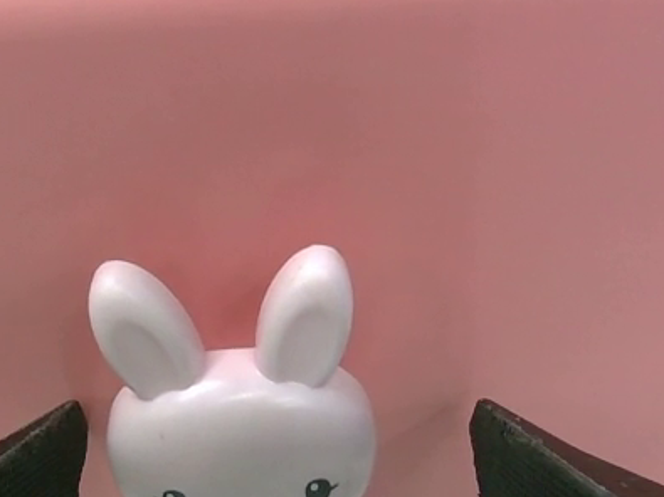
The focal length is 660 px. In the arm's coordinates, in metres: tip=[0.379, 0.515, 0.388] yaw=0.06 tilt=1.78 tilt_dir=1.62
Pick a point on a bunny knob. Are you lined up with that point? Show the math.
Bunny knob: at (239, 435)
Going straight down, the gripper lands at: (275, 418)
Error right in the picture ≈ -0.006 m
Error up in the picture ≈ -0.020 m
Picture right, in the arm's axes = (cos(yaw), sin(yaw)) = (cos(0.06), sin(0.06)) = (0.998, 0.060)
Picture up, in the arm's axes = (-sin(yaw), cos(yaw)) = (-0.060, 0.998)
Move = error right · picture right + error up · picture up = -0.006 · (0.998, 0.060) + (-0.020) · (-0.060, 0.998) = (-0.005, -0.020) m
Goal = tip + move = (0.379, 0.515) + (-0.005, -0.020) = (0.374, 0.495) m
Length of the move = √((-0.005)² + (-0.020)²) = 0.021 m
Lined up (within 0.02 m)? 0.021 ≥ 0.02, so no
